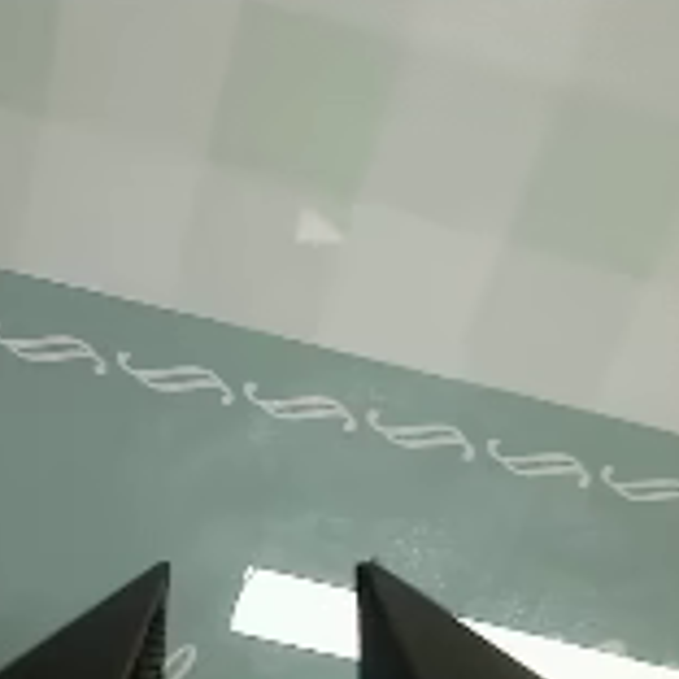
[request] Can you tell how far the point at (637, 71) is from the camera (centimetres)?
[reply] 26.5 cm.
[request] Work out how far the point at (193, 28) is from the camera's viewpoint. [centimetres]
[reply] 24.9 cm.
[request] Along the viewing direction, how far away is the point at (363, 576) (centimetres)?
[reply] 18.6 cm.
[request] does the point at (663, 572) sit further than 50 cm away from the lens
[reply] No.
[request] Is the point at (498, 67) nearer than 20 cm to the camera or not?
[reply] No.
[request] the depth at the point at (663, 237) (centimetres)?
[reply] 27.9 cm.
